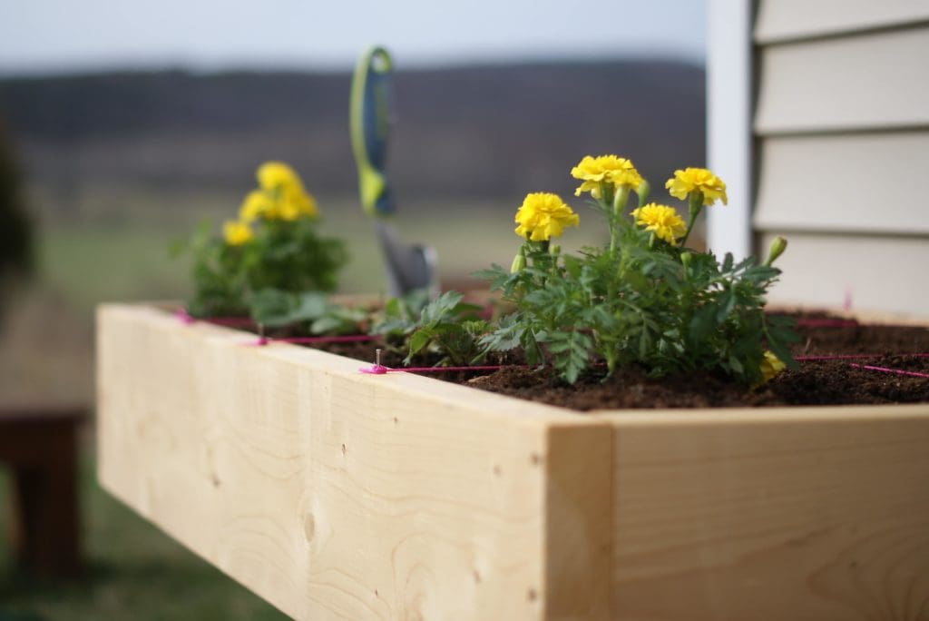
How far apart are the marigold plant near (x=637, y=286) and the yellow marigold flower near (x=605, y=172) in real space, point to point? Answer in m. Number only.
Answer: 0.1
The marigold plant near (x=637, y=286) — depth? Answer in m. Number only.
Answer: 1.0
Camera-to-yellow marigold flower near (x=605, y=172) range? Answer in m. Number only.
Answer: 1.1
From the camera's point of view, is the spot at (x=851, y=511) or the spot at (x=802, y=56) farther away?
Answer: spot at (x=802, y=56)
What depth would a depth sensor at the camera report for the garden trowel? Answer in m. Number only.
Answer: 1.7
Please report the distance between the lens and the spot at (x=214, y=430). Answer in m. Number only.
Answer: 1.4
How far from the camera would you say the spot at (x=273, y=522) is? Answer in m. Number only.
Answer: 1.2
